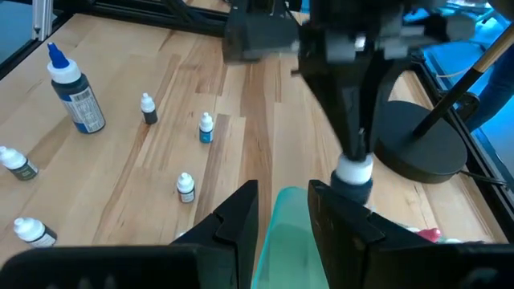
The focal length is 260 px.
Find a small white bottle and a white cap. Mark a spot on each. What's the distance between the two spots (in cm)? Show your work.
Small white bottle: at (185, 183), depth ≈ 28.1 cm
White cap: at (13, 160), depth ≈ 27.0 cm
Gap across the image ≈ 17.8 cm
Depth gap = 28.1 − 27.0 = 1.1 cm
Total distance = √(gap across the image² + depth gap²) = √(17.8² + 1.1²) = 17.8 cm
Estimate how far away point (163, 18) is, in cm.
52.3
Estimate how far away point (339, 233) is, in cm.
7.4
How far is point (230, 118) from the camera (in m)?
0.40
